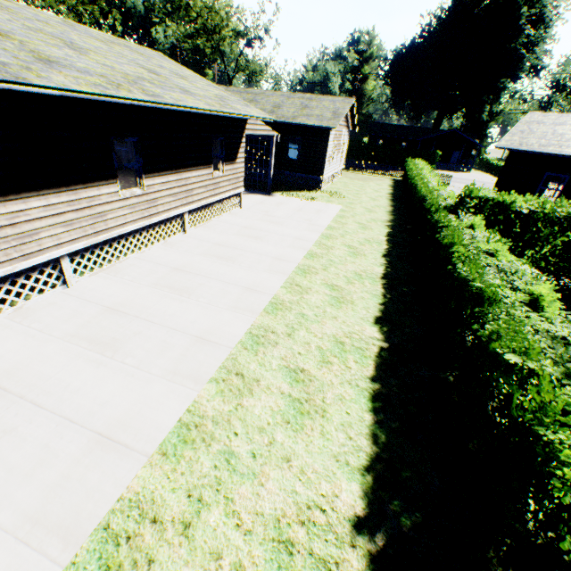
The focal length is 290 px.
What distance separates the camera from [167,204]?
10234 mm

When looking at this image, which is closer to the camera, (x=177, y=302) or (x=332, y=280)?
(x=177, y=302)

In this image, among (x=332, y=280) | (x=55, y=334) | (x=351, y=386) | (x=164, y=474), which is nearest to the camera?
(x=164, y=474)

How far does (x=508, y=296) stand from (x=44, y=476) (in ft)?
26.3

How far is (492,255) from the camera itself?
744 centimetres

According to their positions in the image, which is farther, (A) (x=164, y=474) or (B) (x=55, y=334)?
(B) (x=55, y=334)

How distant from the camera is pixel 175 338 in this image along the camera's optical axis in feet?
20.7

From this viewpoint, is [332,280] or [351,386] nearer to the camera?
[351,386]

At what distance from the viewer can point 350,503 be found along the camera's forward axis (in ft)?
12.7

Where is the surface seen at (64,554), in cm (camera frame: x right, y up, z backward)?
(-243, -296, -314)

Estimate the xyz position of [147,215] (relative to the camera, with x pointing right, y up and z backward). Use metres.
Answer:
(-4.58, 2.32, -9.48)

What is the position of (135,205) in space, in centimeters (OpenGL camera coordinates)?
(-468, 249, -889)

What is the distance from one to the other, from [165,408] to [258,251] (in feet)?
23.4

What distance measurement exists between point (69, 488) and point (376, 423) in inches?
180

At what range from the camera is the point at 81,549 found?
320 cm

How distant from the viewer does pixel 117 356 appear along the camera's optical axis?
18.6 ft

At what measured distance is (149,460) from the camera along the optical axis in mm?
4066

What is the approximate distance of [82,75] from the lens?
6133mm

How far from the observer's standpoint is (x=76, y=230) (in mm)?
7312

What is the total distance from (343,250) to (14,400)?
34.9ft

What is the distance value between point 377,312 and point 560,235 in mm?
7362

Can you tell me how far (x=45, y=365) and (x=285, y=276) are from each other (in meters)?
6.35

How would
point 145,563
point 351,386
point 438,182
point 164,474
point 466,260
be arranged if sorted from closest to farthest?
1. point 145,563
2. point 164,474
3. point 351,386
4. point 466,260
5. point 438,182
